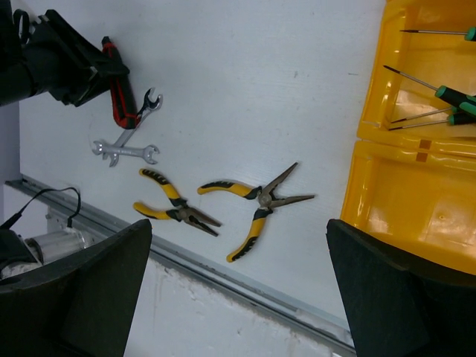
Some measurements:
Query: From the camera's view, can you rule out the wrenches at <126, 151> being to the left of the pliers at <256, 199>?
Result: No.
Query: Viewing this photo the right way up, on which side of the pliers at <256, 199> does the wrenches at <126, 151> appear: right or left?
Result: Left.
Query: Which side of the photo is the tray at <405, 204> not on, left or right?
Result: Left.
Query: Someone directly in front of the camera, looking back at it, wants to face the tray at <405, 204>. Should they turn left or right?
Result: Left.
